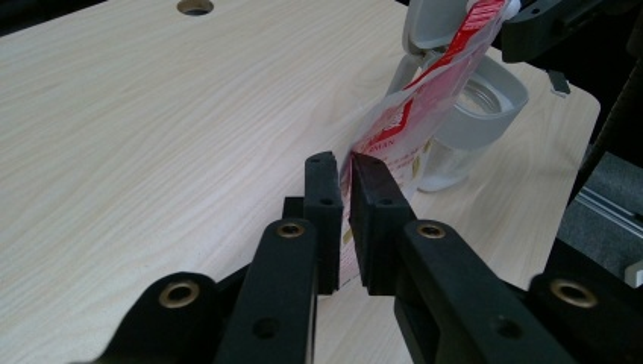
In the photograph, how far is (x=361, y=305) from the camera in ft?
0.815

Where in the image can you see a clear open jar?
[472,114]

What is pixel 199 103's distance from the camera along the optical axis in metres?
0.349

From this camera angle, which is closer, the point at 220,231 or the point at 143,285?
the point at 143,285

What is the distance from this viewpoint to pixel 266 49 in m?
0.416

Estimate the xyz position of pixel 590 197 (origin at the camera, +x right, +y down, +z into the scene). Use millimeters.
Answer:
(957, 56, 1160)

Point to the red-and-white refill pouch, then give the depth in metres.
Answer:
(425, 106), 0.147 metres

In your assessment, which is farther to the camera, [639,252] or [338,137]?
[639,252]

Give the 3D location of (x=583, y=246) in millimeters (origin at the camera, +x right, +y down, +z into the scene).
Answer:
(837, 205, 1044)

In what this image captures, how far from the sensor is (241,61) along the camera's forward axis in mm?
397

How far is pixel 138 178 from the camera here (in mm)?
288

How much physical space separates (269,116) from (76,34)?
0.264m

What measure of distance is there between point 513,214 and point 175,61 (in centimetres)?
40.1

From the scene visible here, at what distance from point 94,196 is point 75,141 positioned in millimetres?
69

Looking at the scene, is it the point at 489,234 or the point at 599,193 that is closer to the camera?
the point at 489,234

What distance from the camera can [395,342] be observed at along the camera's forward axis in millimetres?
236

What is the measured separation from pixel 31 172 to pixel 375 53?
39.3cm

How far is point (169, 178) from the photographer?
11.50 inches

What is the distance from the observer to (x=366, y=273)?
0.286 ft
